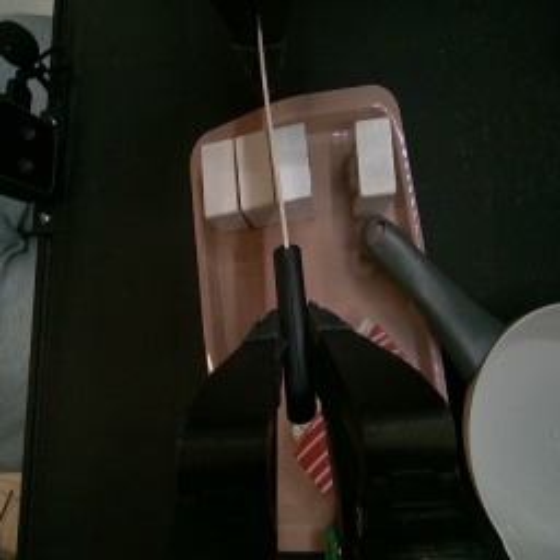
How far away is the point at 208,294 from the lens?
24.4 cm

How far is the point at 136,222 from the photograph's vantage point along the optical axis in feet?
0.909

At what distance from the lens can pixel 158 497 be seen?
246mm

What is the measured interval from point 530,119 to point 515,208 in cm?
5.3

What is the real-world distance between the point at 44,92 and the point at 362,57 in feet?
0.912

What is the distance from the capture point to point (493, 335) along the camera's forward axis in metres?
0.207

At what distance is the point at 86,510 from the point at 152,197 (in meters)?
0.185

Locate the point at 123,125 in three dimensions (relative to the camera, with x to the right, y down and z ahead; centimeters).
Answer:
(-13.4, -9.7, 29.0)

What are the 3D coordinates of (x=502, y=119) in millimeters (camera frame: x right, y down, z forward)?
(162, -88, 250)

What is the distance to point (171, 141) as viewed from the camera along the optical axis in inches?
11.10

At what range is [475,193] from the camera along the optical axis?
0.245 m

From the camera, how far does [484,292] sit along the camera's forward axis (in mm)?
235

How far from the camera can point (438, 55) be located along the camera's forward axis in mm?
262

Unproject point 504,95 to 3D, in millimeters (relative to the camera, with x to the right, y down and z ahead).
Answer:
(165, -102, 252)

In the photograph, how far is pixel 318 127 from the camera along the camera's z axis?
25.5 centimetres

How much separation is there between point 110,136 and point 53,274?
3.87 inches

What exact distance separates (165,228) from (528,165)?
27.3 centimetres

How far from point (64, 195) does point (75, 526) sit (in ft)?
0.645
